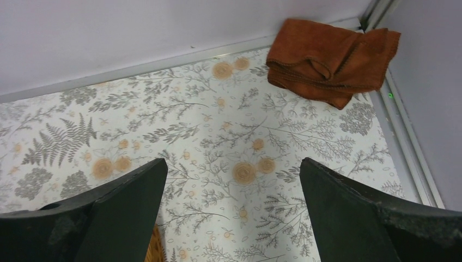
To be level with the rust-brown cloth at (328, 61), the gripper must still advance 25.8 centimeters.
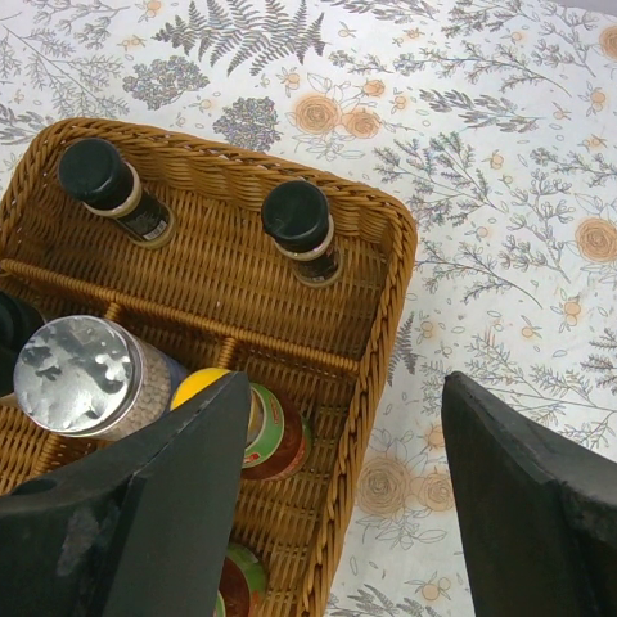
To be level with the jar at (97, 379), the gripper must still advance 6.2 centimeters.
